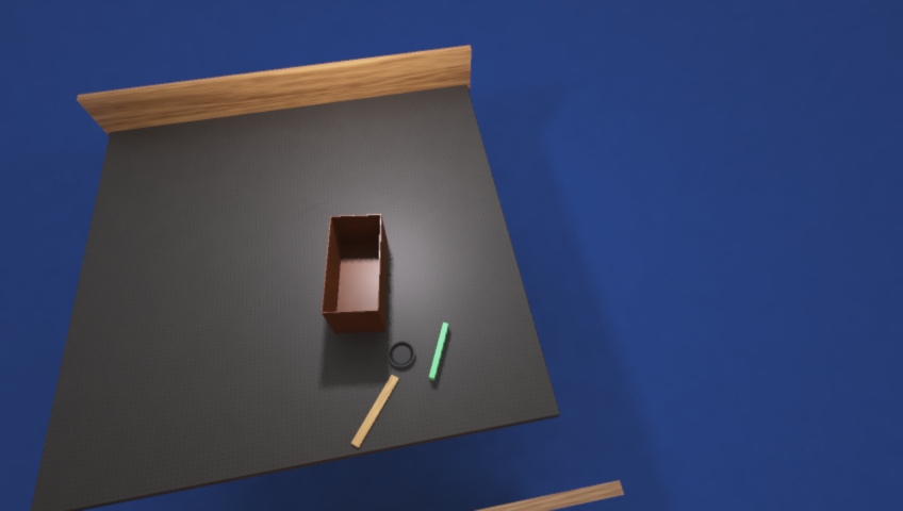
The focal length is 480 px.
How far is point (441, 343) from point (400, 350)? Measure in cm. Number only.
9.2

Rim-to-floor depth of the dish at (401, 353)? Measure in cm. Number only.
0.7

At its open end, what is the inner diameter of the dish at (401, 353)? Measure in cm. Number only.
5.2

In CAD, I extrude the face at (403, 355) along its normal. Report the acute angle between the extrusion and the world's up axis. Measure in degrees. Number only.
1

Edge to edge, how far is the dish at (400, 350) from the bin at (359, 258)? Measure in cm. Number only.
3.7

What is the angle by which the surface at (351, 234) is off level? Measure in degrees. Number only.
90

